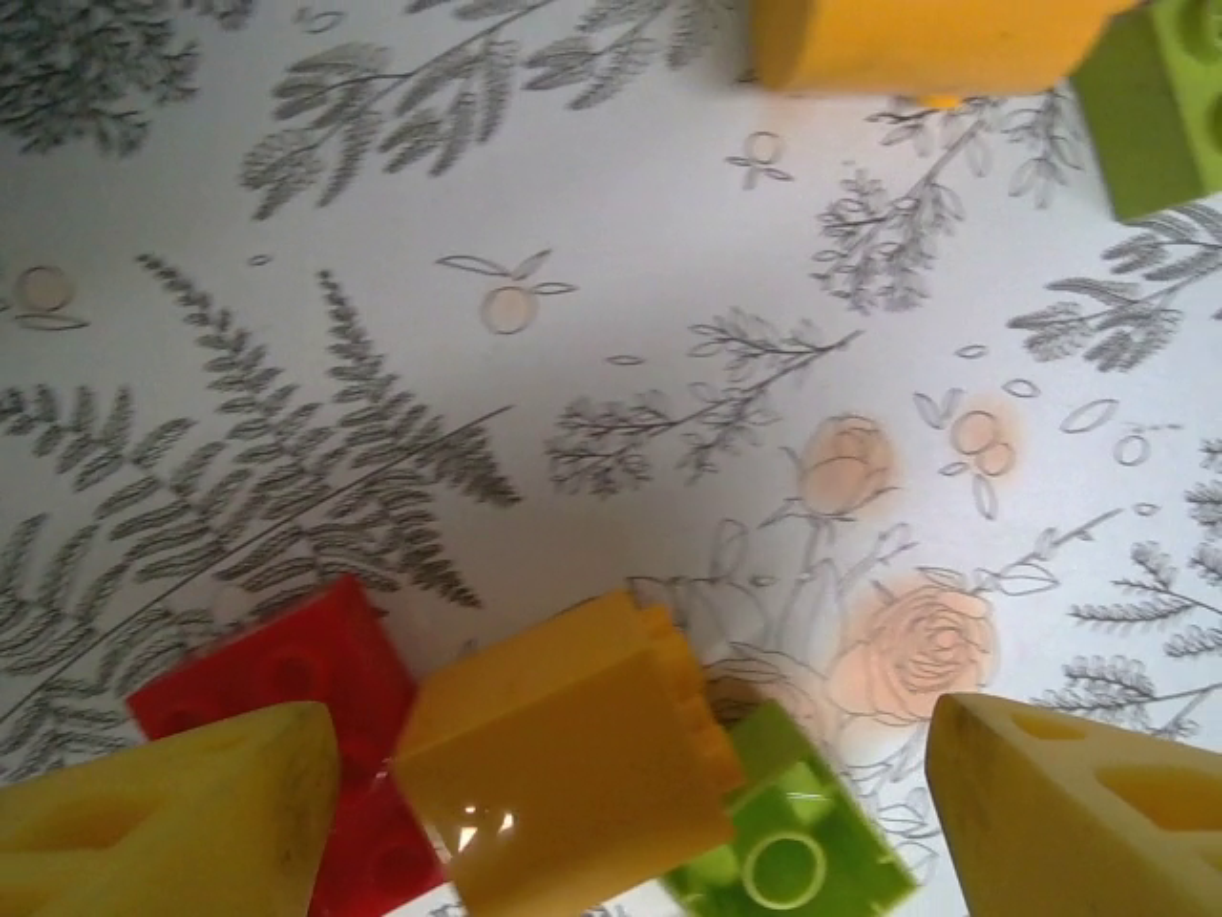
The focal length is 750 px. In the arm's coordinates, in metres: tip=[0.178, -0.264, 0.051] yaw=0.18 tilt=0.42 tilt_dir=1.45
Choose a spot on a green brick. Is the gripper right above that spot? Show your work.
Green brick: at (783, 851)
Where the gripper would land: (625, 712)
Offset right in the image ~ 0.027 m
Offset up in the image ~ -0.030 m
Image right, in the arm's axes = (cos(yaw), sin(yaw)) = (cos(0.18), sin(0.18)) = (0.984, 0.179)
Image up, in the arm's axes = (-sin(yaw), cos(yaw)) = (-0.179, 0.984)
Move = offset right * image right + offset up * image up = 0.027 * (0.984, 0.179) + (-0.030) * (-0.179, 0.984) = (0.032, -0.025) m
Target = tip + move = (0.178, -0.264) + (0.032, -0.025) = (0.210, -0.289) m
Distance to move = sqrt(0.032**2 + (-0.025)**2) = 0.041 m
Lined up (within 0.02 m)? 0.041 >= 0.02, so no
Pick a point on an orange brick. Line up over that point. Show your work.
Orange brick: at (562, 765)
Where the gripper would land: (625, 712)
Offset right in the image ~ -0.008 m
Offset up in the image ~ -0.008 m
Image right, in the arm's axes = (cos(yaw), sin(yaw)) = (cos(0.18), sin(0.18)) = (0.984, 0.179)
Image up, in the arm's axes = (-sin(yaw), cos(yaw)) = (-0.179, 0.984)
Move = offset right * image right + offset up * image up = -0.008 * (0.984, 0.179) + (-0.008) * (-0.179, 0.984) = (-0.006, -0.009) m
Target = tip + move = (0.178, -0.264) + (-0.006, -0.009) = (0.172, -0.273) m
Distance to move = sqrt((-0.006)**2 + (-0.009)**2) = 0.011 m
Already lined up (within 0.02 m)? 0.011 < 0.02, so yes
